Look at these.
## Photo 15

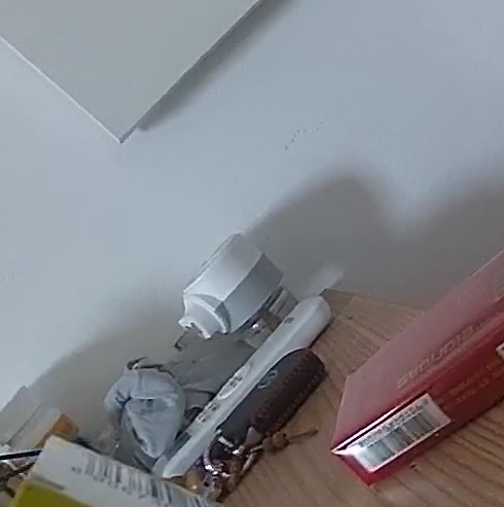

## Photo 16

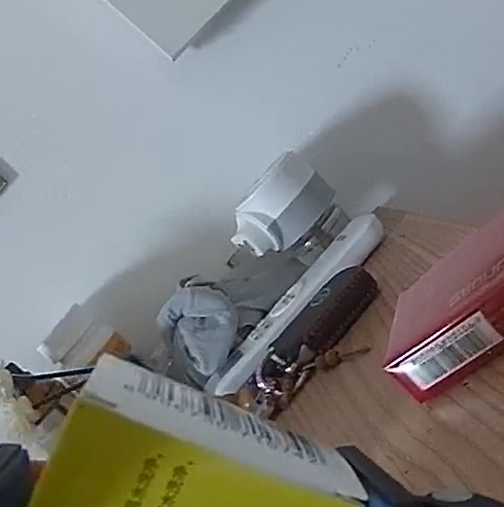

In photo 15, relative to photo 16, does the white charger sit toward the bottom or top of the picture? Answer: bottom
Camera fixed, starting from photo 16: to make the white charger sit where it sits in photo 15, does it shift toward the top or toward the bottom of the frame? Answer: toward the bottom
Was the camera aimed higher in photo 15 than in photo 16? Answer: yes
